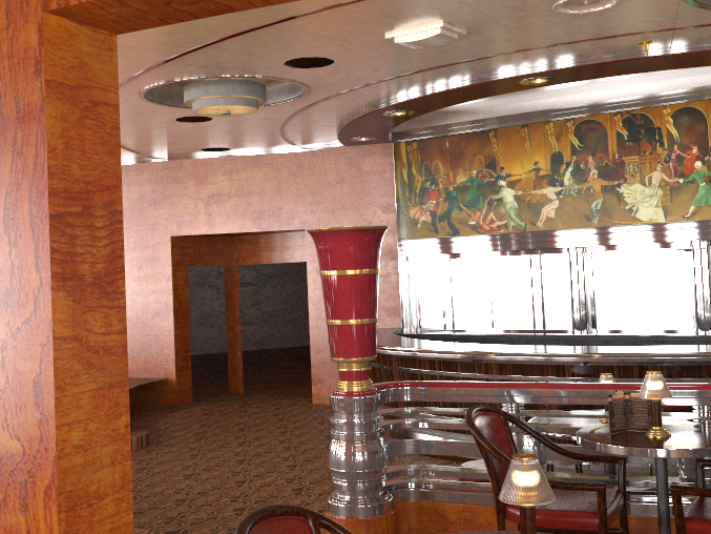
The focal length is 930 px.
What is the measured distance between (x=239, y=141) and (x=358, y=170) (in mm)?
1684

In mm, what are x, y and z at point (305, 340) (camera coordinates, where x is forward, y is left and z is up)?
(24296, 1320, -1895)

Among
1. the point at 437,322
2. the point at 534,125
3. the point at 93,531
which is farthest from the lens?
the point at 437,322

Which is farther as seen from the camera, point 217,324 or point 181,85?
point 217,324

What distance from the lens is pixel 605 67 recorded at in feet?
27.5

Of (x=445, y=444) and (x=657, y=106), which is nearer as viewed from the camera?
(x=445, y=444)

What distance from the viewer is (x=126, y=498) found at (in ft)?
7.61

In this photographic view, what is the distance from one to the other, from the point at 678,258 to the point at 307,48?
5.58 metres

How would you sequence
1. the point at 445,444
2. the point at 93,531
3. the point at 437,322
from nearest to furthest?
1. the point at 93,531
2. the point at 445,444
3. the point at 437,322

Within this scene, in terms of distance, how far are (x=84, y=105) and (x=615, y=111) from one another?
9.54 metres

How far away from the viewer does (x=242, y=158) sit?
1328cm

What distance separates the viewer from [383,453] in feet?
14.2

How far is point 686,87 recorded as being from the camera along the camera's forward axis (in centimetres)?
1045

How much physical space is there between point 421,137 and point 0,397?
1050cm

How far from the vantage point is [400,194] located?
1261 cm

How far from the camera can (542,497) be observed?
2176mm

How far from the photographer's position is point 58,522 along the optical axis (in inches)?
82.8

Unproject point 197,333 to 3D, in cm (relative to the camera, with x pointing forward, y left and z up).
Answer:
(2286, 389, -164)

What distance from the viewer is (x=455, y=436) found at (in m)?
9.15

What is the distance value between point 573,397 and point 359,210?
8.60m

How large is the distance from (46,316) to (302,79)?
6.65 m

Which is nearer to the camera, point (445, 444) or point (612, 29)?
point (445, 444)

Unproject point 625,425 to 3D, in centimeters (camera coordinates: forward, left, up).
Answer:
(390, -110, -64)
